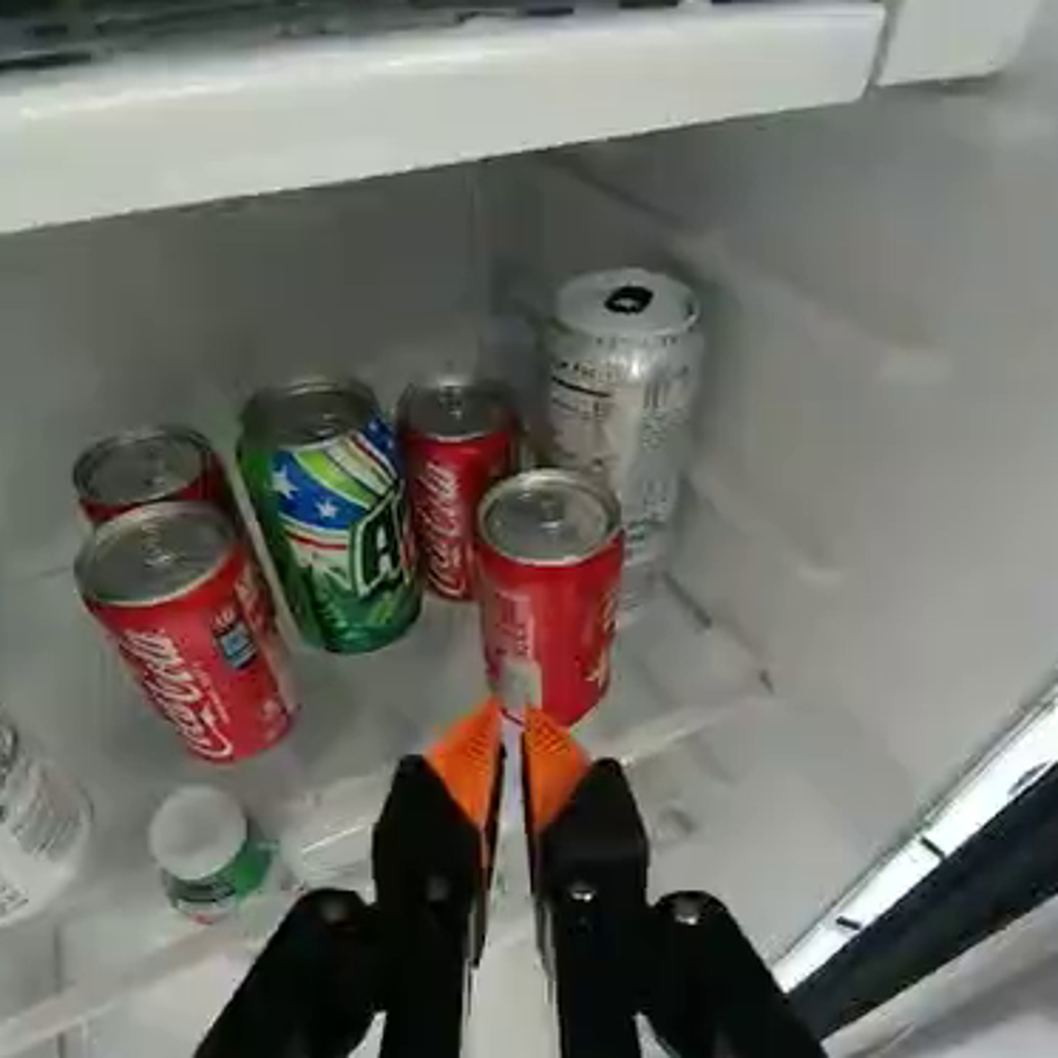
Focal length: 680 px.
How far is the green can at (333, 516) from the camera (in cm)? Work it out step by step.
Real size ≈ 12.1 cm
Endpoints: (299, 382), (367, 651)
Size in the image = √((367 - 299)² + (651 - 382)²) = 277 px
Depth = focal length · real size / size in the image = 680 · 12.1 / 277 = 29.7 cm
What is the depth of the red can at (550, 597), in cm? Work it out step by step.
Real size ≈ 5.3 cm
Endpoints: (477, 597), (616, 597)
Size in the image = 616 - 477 = 139 px
Depth = focal length · real size / size in the image = 680 · 5.3 / 139 = 25.9 cm
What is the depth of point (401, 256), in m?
0.386
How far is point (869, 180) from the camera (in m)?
0.192
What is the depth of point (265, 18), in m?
0.098
